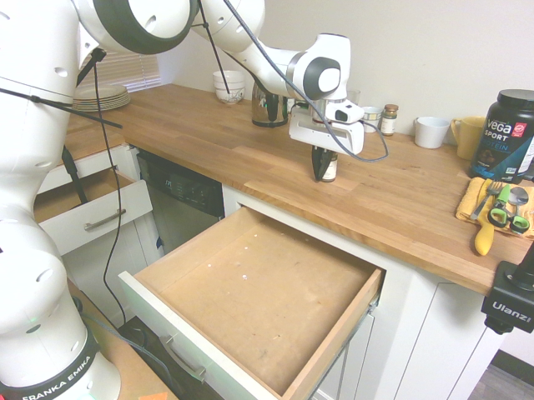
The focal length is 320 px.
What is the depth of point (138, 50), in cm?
35.6
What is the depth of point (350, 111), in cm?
72.0
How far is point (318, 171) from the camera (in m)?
0.855
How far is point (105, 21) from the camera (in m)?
0.323
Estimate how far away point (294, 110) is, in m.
0.838
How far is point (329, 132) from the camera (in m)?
0.776
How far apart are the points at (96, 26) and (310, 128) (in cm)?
54.6
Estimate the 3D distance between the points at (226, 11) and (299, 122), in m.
0.412
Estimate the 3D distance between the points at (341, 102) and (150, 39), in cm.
49.5
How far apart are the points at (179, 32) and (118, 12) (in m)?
0.063
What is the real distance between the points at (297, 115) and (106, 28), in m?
0.541
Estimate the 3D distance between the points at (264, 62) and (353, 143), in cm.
26.3
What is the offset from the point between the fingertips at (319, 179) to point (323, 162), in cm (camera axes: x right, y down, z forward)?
0.2, -4.2, -4.2
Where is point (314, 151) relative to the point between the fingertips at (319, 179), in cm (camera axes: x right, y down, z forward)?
-2.1, -7.1, -3.5
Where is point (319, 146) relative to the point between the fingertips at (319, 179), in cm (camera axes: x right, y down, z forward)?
-1.0, -8.1, -5.1
